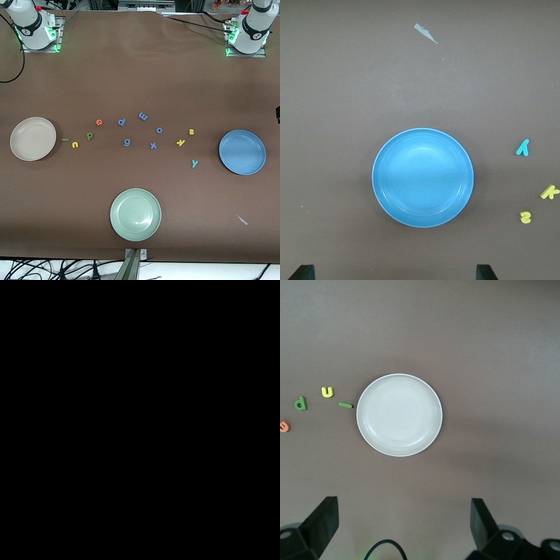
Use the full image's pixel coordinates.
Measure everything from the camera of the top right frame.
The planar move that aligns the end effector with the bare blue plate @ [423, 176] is 29mm right and 10mm up.
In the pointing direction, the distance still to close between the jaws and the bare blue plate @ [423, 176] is 387mm.
